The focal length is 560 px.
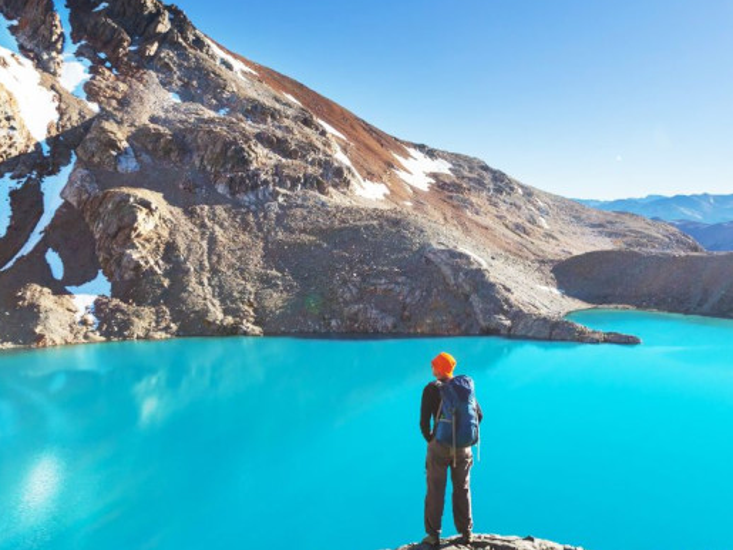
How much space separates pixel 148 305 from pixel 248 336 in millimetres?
5613

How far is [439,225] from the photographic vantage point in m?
40.2

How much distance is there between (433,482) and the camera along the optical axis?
6028 mm

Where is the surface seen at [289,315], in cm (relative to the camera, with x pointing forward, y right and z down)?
(3260, -395, 216)

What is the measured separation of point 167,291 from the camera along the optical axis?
109ft

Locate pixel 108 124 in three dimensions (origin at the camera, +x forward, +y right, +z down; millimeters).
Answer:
(39905, -16507, -10112)

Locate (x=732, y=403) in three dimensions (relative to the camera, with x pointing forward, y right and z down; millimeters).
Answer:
(17277, 12441, 4407)

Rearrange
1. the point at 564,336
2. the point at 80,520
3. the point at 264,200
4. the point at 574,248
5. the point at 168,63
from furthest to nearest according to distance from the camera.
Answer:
the point at 574,248 → the point at 168,63 → the point at 264,200 → the point at 564,336 → the point at 80,520

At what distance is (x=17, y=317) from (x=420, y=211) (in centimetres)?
3050

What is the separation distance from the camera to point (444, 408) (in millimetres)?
5782

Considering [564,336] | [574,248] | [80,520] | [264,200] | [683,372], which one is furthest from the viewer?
[574,248]

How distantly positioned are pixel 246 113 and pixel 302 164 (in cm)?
833

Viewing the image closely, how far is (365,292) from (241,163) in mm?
14371

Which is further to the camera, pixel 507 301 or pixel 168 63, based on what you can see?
pixel 168 63

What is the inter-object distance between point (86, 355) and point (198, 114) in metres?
24.3

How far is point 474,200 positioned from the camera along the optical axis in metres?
64.8

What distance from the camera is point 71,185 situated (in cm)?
3803

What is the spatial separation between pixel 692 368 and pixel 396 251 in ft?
59.8

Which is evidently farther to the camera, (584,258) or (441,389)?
(584,258)

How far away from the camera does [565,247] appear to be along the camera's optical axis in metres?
63.0

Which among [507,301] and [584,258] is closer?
[507,301]

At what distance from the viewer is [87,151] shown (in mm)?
38877

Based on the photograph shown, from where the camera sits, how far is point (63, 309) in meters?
31.1
